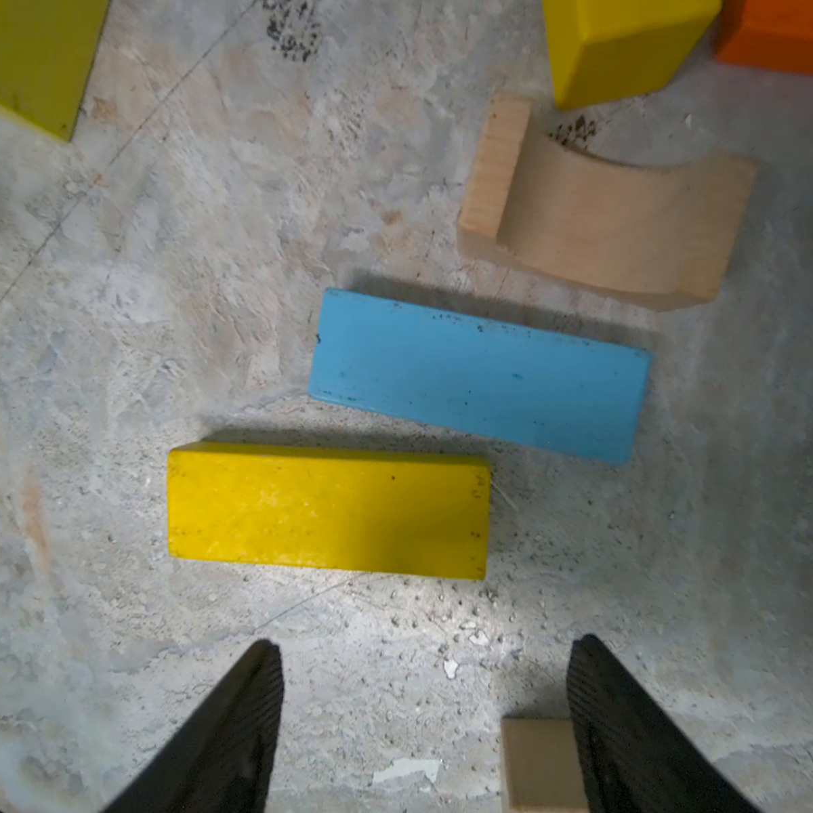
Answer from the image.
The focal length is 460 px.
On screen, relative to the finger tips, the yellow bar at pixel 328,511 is higher.
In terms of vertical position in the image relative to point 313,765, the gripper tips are further up.
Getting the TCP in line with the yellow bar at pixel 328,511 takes 2.3 cm to the left and 0.6 cm up.
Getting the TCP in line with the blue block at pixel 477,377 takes 1.7 cm to the right and 4.0 cm up.
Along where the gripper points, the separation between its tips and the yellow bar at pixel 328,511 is 3.9 cm.
